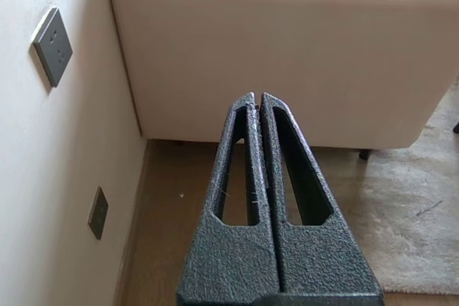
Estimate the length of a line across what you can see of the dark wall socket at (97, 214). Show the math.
True size ≈ 8.6 cm
Opposite edges: (93, 233), (103, 193)
Size in the image = √((103 − 93)² + (233 − 193)²) = 41 px
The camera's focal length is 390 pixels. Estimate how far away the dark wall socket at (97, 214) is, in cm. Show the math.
Distance = focal length × true size ÷ size in the image = 390 × 8.6 ÷ 41 = 81.8 cm
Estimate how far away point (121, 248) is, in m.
1.029
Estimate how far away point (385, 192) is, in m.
1.263
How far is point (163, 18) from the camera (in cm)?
84.7
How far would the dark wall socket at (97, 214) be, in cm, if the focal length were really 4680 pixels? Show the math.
Distance = focal length × true size ÷ size in the image = 4680 × 8.6 ÷ 41 = 981.7 cm
